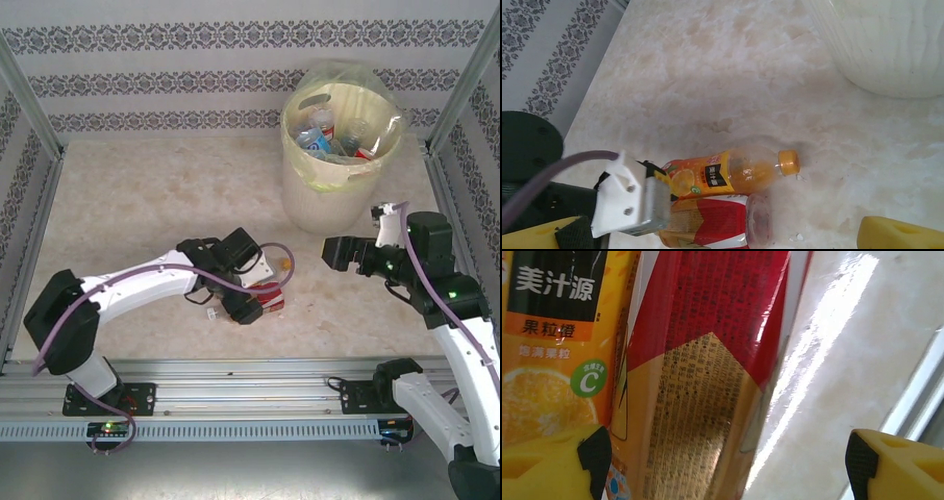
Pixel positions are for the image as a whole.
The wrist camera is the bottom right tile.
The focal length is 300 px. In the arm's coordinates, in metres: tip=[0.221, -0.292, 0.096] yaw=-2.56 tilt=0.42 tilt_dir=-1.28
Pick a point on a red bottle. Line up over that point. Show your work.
Red bottle: pixel (717, 338)
Spot straight below the gripper: (724, 426)
Error right in the picture ~ -0.002 m
Error up in the picture ~ 0.033 m
Picture right, in the arm's axes = (cos(yaw), sin(yaw)) = (cos(-2.56), sin(-2.56)) = (-0.836, -0.549)
Picture up, in the arm's axes = (-sin(yaw), cos(yaw)) = (0.549, -0.836)
Move = error right * picture right + error up * picture up = -0.002 * (-0.836, -0.549) + 0.033 * (0.549, -0.836) = (0.020, -0.026) m
Goal = tip + move = (0.221, -0.292) + (0.020, -0.026) = (0.241, -0.318) m
Distance to move = sqrt(0.020**2 + (-0.026)**2) = 0.033 m
Lined up before moving (within 0.02 m)? 0.033 >= 0.02, so no
